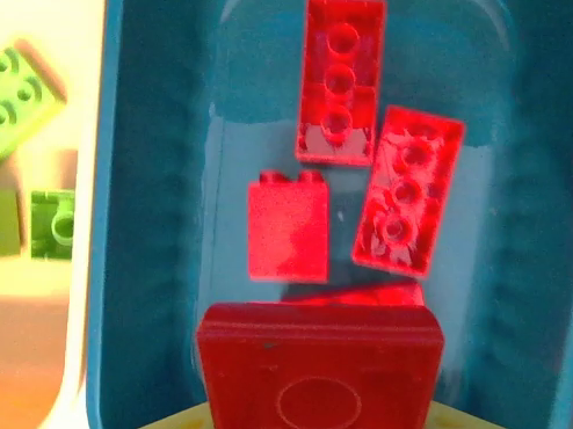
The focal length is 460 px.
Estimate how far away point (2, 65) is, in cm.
20.5
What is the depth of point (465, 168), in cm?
20.4
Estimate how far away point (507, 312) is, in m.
0.192
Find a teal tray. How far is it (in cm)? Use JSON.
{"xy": [149, 206], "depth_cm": 17.3}
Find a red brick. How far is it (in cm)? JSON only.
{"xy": [320, 415], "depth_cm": 6.7}
